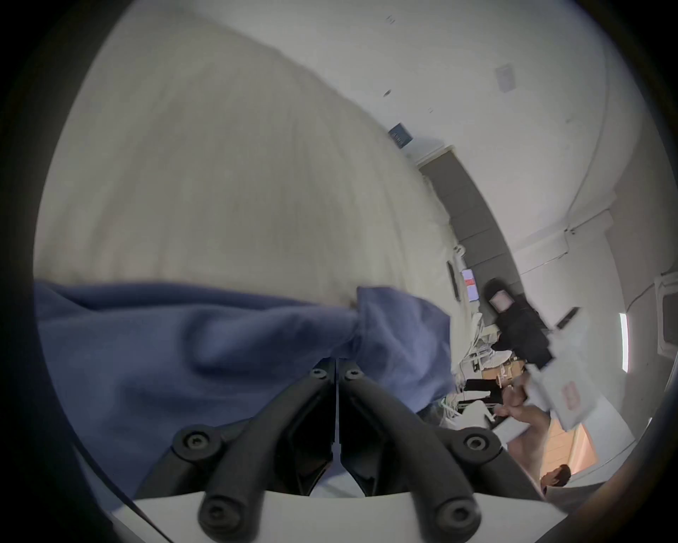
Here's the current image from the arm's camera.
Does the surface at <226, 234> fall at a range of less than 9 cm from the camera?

No.

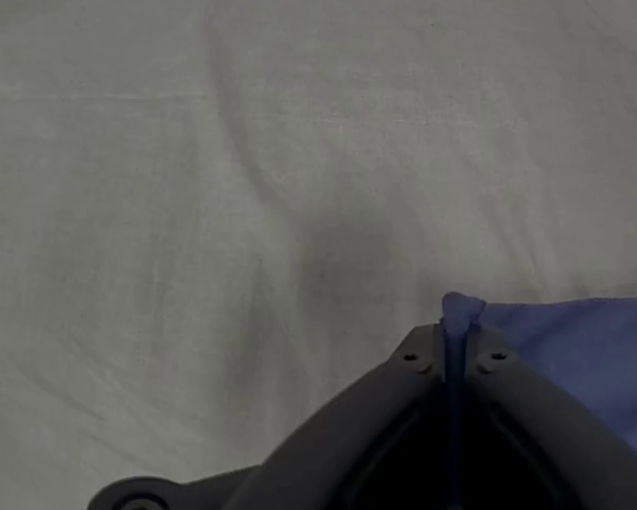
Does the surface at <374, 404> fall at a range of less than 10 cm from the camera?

Yes.

